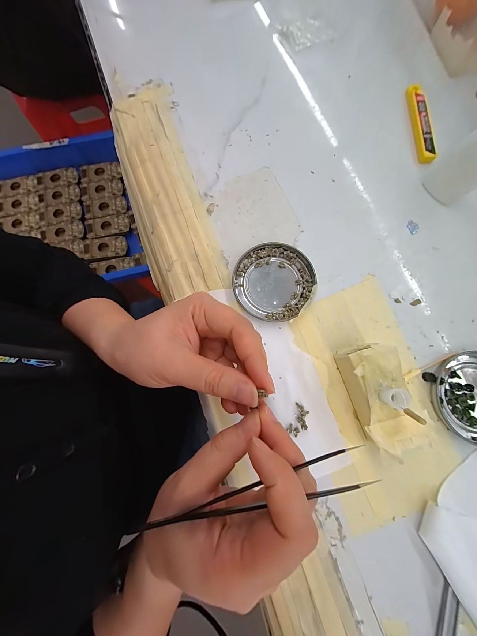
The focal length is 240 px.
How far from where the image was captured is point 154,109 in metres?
0.284

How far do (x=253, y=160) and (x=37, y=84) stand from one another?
80.3 cm

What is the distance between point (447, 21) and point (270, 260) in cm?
36.1

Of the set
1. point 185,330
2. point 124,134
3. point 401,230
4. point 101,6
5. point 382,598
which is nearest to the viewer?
point 185,330

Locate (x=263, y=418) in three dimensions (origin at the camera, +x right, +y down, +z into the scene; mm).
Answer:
(14, 59, 137)

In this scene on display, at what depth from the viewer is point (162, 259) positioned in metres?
0.241

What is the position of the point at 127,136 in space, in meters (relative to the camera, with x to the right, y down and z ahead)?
(-0.130, -0.214, 0.277)

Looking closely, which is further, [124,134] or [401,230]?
[124,134]

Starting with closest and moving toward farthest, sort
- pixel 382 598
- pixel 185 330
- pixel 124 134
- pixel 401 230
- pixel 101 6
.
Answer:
pixel 185 330, pixel 382 598, pixel 401 230, pixel 124 134, pixel 101 6

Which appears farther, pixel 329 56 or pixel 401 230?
pixel 329 56

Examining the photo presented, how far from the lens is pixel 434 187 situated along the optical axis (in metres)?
0.254

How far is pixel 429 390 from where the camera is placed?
215 mm

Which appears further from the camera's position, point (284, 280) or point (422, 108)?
point (422, 108)

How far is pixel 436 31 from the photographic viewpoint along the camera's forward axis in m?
0.293

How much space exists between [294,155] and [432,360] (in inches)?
10.18

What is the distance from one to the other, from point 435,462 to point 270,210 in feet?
0.920

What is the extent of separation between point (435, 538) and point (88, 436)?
0.935 ft

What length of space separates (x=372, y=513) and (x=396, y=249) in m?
0.245

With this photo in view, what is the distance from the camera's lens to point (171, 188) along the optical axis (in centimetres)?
25.6

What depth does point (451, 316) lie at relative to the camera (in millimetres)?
229

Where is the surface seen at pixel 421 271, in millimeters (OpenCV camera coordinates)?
(184, -47, 237)

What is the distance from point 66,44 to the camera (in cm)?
52.2

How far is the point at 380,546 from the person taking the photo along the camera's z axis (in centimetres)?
19.1
